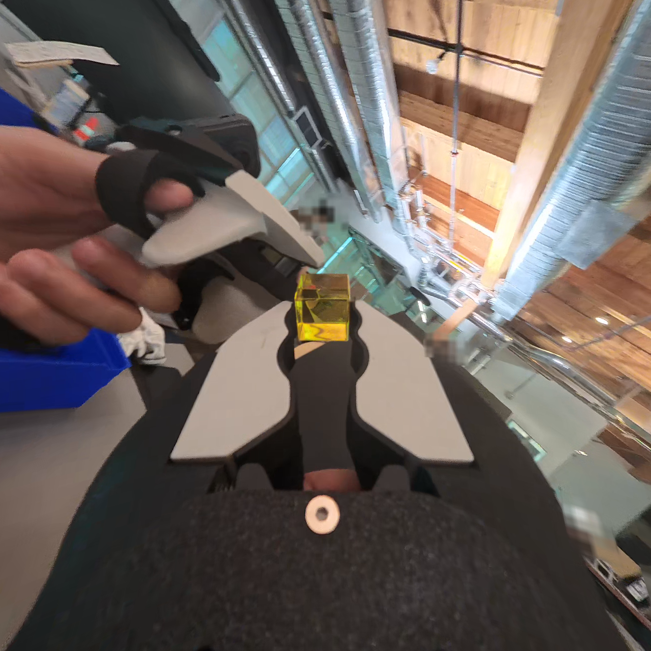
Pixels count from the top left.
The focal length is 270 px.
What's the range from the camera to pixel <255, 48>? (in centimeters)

370.2 cm.

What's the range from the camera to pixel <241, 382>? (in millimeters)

82 mm.

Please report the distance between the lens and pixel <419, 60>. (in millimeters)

2887 mm.

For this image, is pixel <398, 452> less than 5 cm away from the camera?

No.

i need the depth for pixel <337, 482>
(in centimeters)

32.1 cm.

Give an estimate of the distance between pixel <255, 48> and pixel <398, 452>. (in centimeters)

533.5 cm.

